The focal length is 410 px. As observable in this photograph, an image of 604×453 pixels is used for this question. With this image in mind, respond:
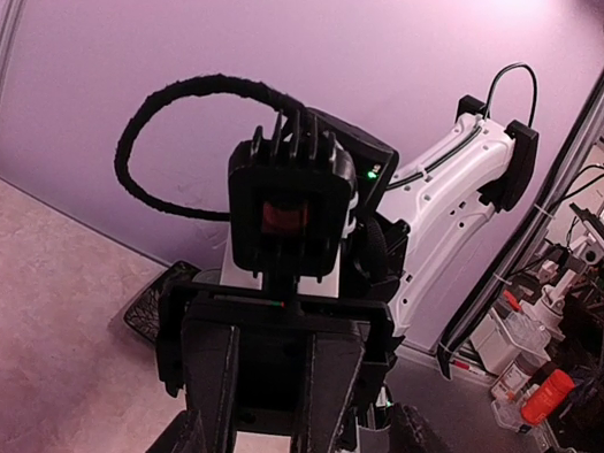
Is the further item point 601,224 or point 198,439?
point 601,224

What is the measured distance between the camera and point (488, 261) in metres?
0.696

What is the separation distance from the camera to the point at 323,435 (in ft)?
0.382

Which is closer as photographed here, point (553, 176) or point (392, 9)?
point (392, 9)

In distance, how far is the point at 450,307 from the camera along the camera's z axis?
0.735 m

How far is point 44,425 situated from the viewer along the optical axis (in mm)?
306

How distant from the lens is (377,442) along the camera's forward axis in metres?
0.493

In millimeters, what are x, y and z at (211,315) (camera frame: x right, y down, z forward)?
(-34, 34, 149)

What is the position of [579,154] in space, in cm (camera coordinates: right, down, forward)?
(48.6, -12.5, 59.1)

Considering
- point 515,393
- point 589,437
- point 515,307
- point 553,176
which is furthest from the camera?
point 589,437

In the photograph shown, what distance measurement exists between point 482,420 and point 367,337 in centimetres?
62.7

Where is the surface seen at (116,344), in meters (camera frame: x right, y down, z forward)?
(-0.225, 0.144, 0.447)

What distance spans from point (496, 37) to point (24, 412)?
0.797m

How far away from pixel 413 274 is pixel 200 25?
482 mm

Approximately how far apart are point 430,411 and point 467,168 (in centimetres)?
44.5

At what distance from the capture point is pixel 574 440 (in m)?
2.095

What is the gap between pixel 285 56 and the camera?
23.10 inches

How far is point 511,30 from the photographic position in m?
0.544

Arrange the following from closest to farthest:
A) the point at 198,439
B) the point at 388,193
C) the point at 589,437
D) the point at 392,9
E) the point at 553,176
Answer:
the point at 198,439
the point at 388,193
the point at 392,9
the point at 553,176
the point at 589,437

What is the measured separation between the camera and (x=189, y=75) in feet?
1.977

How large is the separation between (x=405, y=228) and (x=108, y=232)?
0.613m

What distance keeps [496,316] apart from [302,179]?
856 mm
